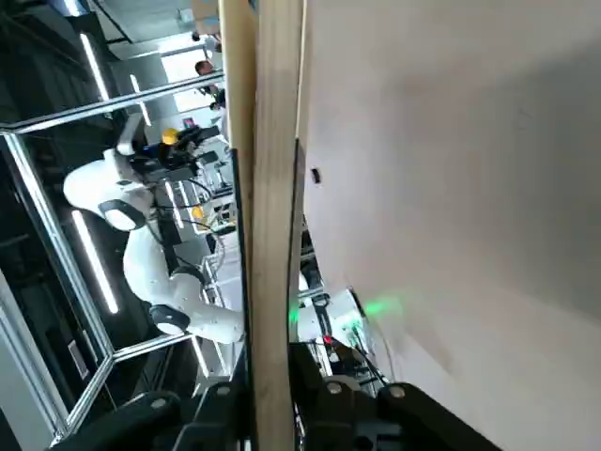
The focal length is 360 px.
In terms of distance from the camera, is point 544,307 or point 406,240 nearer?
point 544,307

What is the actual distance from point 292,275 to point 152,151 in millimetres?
605

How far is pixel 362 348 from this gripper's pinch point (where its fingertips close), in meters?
1.156

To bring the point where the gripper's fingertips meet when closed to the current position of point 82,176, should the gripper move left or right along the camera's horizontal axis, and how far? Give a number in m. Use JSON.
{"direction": "left", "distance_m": 0.414}

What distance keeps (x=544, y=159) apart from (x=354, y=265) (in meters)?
0.851

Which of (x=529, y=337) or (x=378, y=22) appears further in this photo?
(x=378, y=22)

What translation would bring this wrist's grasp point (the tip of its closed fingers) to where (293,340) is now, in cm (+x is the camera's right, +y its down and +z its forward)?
(0.5, -0.3, 1.0)

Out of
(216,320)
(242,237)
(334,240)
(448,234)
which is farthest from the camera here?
(334,240)

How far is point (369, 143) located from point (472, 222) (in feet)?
1.078

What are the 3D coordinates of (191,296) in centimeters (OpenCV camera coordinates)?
(-30.6, 19.2, 100.5)

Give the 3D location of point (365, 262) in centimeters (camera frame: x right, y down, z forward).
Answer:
(18.1, 10.0, 103.1)

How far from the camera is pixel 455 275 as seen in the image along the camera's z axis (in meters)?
0.558

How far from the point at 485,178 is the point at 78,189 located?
0.703 metres

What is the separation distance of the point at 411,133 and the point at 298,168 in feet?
1.663

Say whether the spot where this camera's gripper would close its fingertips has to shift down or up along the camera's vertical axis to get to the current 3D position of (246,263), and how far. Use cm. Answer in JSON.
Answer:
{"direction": "up", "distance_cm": 4.4}

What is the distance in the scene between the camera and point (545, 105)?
31.9cm

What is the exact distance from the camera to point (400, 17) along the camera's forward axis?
50.2 cm

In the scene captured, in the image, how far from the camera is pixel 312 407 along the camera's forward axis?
0.332ft

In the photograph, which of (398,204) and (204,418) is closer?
(204,418)

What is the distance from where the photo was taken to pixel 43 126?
155.9 centimetres

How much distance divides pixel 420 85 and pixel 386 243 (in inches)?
15.66

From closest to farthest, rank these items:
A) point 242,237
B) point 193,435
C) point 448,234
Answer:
point 193,435 → point 242,237 → point 448,234

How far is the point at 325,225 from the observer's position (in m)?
1.437

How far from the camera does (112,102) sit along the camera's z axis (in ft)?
5.216

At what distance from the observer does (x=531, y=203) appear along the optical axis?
0.367 meters

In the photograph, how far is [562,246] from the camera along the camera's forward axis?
344 millimetres

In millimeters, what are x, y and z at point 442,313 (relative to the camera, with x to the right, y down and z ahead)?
(248, 152, 638)
